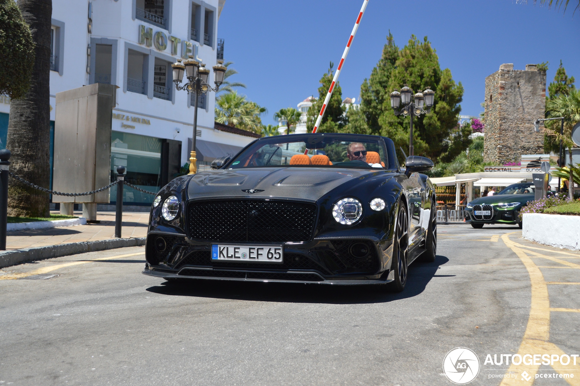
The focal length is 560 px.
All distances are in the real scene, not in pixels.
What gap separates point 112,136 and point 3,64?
1358cm

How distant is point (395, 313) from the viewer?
3.59m

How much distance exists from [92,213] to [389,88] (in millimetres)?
25633

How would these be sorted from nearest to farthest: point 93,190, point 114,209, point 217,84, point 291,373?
1. point 291,373
2. point 93,190
3. point 217,84
4. point 114,209

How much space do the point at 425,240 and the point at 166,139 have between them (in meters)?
20.6

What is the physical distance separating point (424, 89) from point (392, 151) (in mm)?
28506

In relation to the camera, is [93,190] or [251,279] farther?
[93,190]

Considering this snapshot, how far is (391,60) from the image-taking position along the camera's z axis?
1396 inches

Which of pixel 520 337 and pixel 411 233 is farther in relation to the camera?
pixel 411 233

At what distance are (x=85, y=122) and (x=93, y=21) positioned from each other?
1260 cm

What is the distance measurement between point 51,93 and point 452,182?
2193cm

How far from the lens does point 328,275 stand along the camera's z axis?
382 centimetres

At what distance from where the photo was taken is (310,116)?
4084cm

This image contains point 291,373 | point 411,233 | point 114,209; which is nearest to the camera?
point 291,373

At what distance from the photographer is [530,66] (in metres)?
56.9

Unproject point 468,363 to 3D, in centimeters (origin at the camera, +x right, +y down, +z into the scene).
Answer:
(82, 79, 256)

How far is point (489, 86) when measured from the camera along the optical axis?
5966 cm

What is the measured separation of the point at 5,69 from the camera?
352 inches

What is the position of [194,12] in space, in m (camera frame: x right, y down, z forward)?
(-4.72, -8.89, 27.41)

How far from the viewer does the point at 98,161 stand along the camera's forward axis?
1116 cm

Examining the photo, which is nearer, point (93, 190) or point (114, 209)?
point (93, 190)

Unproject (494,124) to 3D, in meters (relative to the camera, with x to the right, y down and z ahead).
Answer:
(21.49, -7.20, 58.44)

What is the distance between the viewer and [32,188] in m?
10.2
